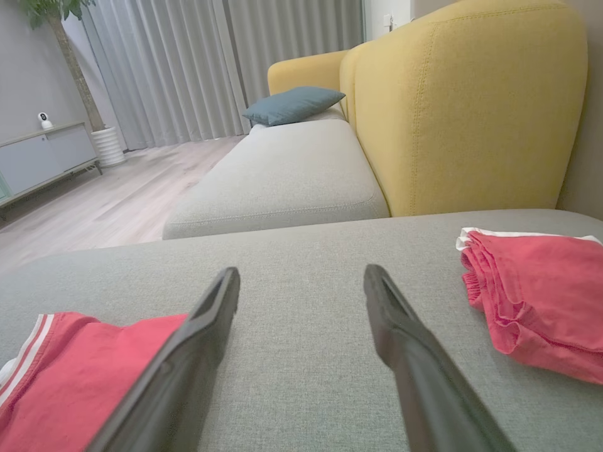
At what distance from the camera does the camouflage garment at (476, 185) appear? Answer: I can't see the camouflage garment here.
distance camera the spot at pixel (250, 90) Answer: 143 inches.
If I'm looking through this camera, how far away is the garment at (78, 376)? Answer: 10 inches.
